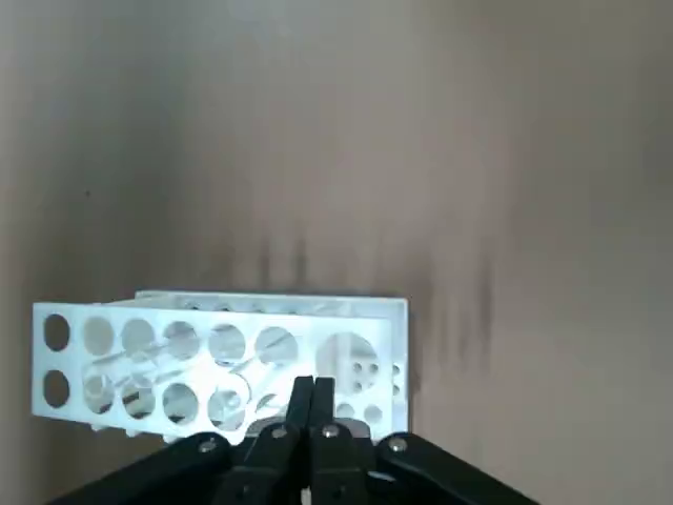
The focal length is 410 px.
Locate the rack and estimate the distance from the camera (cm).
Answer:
(222,363), 21.7 cm

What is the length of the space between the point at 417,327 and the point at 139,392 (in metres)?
0.181

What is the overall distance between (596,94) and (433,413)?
0.780ft

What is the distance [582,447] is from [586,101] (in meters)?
0.224

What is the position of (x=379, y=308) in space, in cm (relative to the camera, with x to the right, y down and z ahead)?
(2.9, 3.8, 28.8)

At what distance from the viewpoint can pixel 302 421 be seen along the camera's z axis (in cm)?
11.9

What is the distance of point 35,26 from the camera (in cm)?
37.6

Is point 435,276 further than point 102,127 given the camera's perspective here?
No

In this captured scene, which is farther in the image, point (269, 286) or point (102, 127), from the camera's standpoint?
point (102, 127)

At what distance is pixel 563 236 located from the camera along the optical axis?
0.264 m

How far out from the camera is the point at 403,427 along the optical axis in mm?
282

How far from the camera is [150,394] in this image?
233 millimetres

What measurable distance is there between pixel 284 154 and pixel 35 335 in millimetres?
203

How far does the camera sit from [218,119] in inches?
12.80

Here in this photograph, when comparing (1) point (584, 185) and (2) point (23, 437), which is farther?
(2) point (23, 437)

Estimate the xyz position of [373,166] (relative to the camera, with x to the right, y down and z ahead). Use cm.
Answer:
(2.6, -6.3, 29.5)

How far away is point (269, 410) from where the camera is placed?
213mm

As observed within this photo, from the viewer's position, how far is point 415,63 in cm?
28.7
